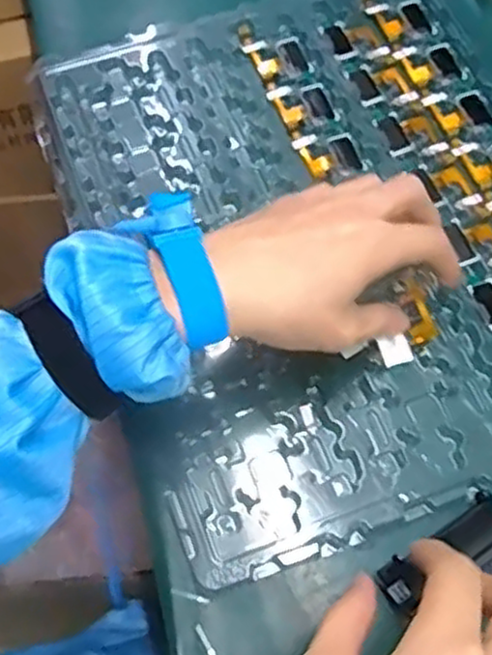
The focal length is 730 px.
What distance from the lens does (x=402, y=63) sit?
0.52 m

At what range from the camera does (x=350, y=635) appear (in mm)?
275

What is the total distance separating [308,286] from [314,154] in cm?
17.0

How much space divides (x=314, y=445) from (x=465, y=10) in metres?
0.34

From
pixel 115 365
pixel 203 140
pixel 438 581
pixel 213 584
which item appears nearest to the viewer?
pixel 438 581

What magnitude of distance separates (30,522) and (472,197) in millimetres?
325

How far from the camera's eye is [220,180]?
18.67 inches

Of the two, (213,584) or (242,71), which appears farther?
(242,71)

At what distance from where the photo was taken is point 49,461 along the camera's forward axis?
32.2cm

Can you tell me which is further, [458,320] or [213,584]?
[458,320]

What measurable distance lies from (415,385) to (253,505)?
11.4 cm

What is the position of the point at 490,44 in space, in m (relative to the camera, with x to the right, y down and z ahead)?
(0.169, -0.193, 0.520)

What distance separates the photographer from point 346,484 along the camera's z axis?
38.8 cm

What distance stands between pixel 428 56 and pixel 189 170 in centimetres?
18.8

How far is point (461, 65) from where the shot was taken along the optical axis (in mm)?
513

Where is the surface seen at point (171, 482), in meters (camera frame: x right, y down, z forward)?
(-0.040, 0.085, 0.393)

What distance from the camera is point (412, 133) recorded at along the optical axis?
49.1cm

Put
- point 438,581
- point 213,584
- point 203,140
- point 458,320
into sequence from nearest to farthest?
point 438,581 → point 213,584 → point 458,320 → point 203,140

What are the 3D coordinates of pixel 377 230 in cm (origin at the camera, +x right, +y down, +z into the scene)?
(6.6, -4.7, 36.9)

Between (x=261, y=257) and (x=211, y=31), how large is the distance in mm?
252

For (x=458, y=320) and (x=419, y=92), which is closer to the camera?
(x=458, y=320)

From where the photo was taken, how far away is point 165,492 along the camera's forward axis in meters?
0.39

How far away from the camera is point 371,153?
1.569 feet
